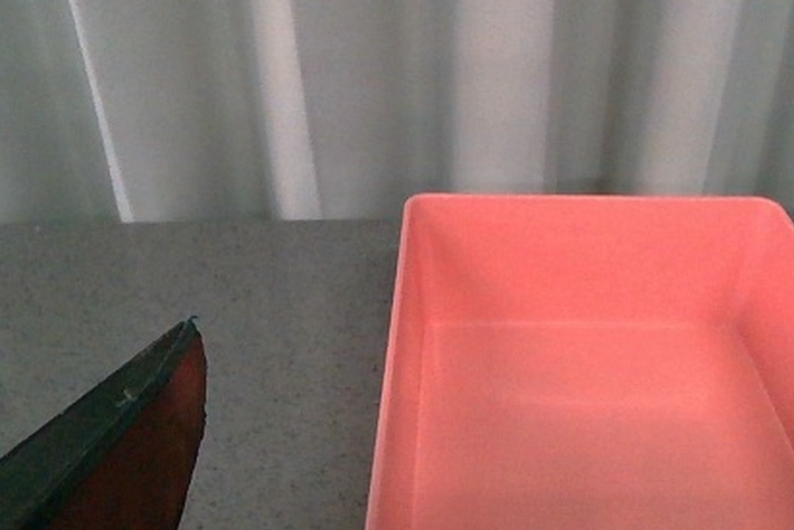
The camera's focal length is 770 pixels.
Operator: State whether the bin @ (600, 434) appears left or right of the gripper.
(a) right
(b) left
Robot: (a)
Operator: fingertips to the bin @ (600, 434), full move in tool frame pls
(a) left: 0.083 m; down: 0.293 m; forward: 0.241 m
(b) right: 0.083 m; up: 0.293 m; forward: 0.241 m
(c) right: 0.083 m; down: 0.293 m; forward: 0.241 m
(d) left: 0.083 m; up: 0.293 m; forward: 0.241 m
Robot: (c)
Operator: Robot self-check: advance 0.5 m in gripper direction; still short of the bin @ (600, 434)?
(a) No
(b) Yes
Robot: (a)
